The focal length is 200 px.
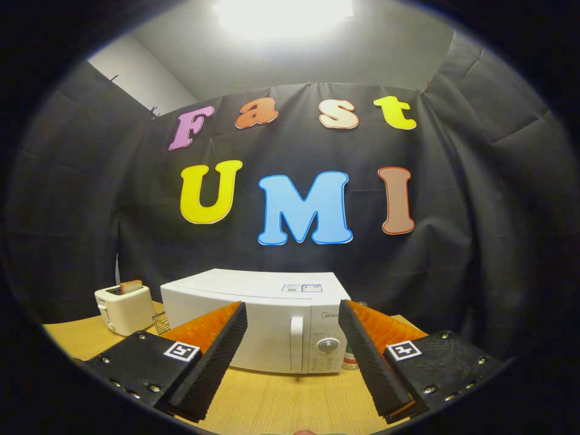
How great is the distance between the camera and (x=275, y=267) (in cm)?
70.3

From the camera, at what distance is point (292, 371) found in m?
0.285

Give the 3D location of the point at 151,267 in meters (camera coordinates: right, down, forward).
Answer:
(-0.679, 0.271, 0.761)

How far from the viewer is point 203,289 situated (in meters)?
0.362

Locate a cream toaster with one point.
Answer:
[124,308]

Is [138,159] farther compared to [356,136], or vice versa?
[138,159]

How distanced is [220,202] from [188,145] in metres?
0.452

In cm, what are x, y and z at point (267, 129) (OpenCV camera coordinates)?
(-10.3, -46.3, 82.2)

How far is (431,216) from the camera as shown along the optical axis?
621 mm

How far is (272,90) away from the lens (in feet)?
2.910

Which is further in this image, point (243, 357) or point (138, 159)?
point (138, 159)

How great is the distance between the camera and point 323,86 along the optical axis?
83.8 cm

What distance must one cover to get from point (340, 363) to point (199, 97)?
3.176 meters

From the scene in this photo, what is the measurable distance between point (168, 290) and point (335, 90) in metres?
1.178

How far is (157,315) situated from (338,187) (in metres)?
0.805

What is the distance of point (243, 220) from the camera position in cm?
75.6

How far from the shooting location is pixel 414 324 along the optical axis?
56.2cm

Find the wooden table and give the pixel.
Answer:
(278,401)

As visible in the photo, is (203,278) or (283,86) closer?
(203,278)

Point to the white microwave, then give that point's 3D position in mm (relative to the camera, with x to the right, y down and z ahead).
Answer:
(260, 319), at (-53, 205, 301)

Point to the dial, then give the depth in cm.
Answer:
[328,345], 28.1 cm
